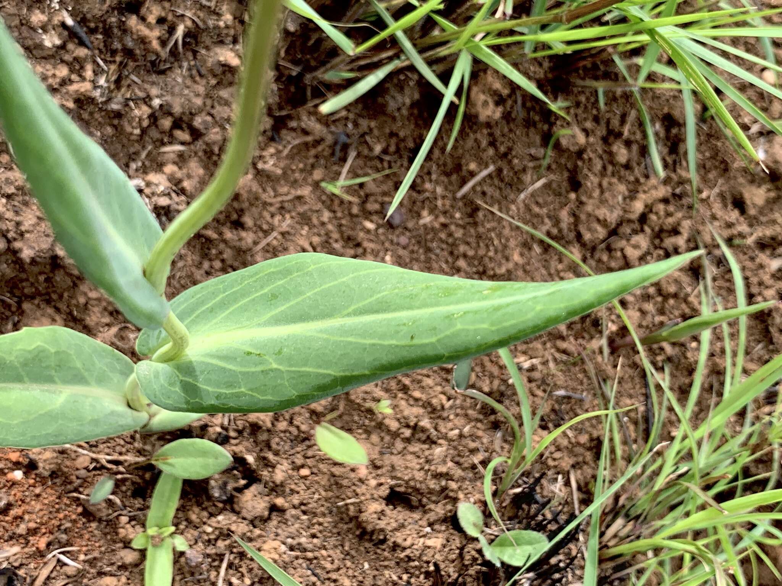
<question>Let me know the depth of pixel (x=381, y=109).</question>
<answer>Estimated at 0.205 m.</answer>
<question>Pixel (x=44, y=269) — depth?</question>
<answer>About 0.170 m.</answer>
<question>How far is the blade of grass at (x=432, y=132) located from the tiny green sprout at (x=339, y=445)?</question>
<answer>My estimate is 0.075 m.</answer>
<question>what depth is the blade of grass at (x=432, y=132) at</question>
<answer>Depth: 0.191 m.</answer>
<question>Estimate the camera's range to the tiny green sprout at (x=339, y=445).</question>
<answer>It's roughly 0.184 m from the lens.</answer>
